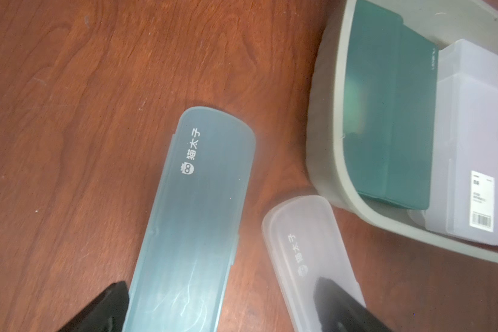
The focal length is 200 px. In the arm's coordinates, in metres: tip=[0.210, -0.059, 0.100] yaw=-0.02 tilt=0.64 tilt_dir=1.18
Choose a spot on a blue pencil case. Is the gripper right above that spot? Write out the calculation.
Blue pencil case: pixel (198, 221)
Where the gripper would land: (198, 247)
Error right in the picture ≈ 0.000 m
Error up in the picture ≈ 0.021 m
Picture right, in the arm's axes = (cos(yaw), sin(yaw)) = (cos(-0.02), sin(-0.02)) = (1.000, -0.020)
Picture up, in the arm's axes = (-sin(yaw), cos(yaw)) = (0.020, 1.000)
Move = error right × picture right + error up × picture up = 0.000 × (1.000, -0.020) + 0.021 × (0.020, 1.000) = (0.000, 0.021) m
New position = tip + move = (0.210, -0.059) + (0.000, 0.021) = (0.210, -0.038) m
Length of the move = √(0.000² + 0.021²) = 0.021 m
Lined up (within 0.02 m)? 0.021 ≥ 0.02, so no
